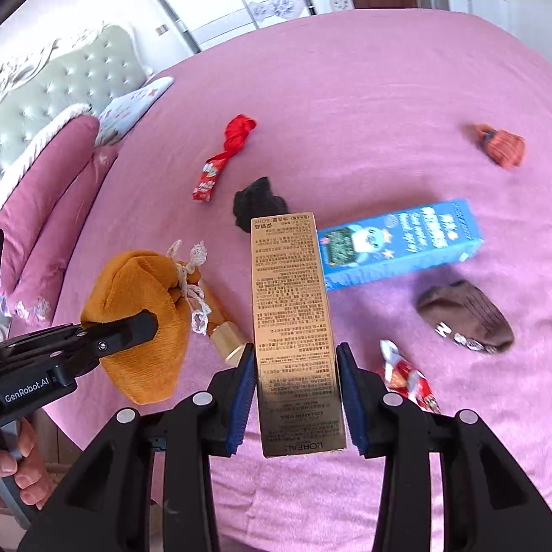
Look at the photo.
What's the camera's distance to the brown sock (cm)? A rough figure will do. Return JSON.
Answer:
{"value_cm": 19}
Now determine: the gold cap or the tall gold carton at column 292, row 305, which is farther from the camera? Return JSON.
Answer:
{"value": "gold cap"}
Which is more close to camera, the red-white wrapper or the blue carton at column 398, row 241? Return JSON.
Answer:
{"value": "red-white wrapper"}
